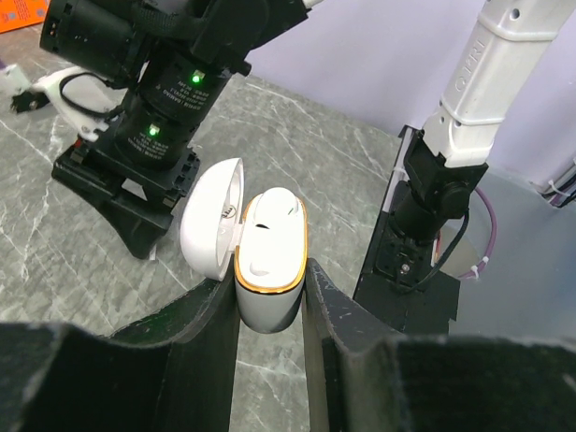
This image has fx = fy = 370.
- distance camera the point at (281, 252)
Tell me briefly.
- Looks like 11.6 centimeters.
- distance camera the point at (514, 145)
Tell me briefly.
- Looks like 66.9 centimeters.
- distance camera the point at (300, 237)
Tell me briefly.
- Looks like 12.1 centimeters.
